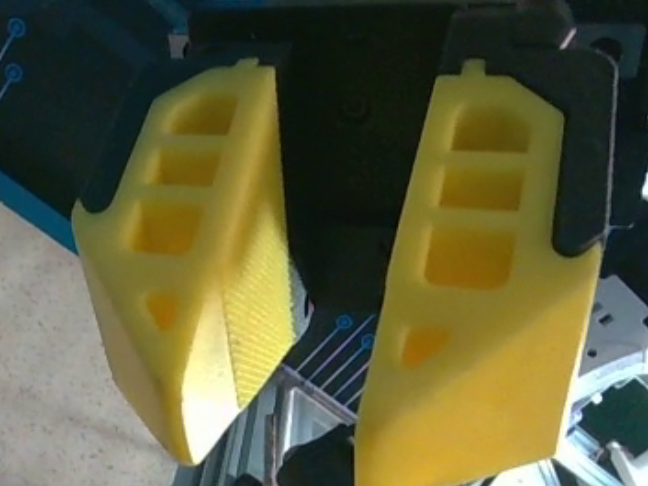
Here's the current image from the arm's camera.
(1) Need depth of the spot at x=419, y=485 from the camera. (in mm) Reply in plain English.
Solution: The spot at x=419, y=485 lies at roughly 101 millimeters from the camera.
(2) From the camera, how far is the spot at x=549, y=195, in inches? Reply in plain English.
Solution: The camera is separated from the spot at x=549, y=195 by 4.2 inches.
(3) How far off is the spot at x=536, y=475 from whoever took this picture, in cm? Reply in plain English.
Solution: The range from the camera to the spot at x=536, y=475 is 118.6 centimeters.
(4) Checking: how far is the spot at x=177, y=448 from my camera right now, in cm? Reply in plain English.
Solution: Along the camera's viewing axis, the spot at x=177, y=448 is 10.2 centimeters out.
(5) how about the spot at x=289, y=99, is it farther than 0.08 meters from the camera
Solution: Yes.
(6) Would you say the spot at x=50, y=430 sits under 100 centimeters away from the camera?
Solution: Yes.
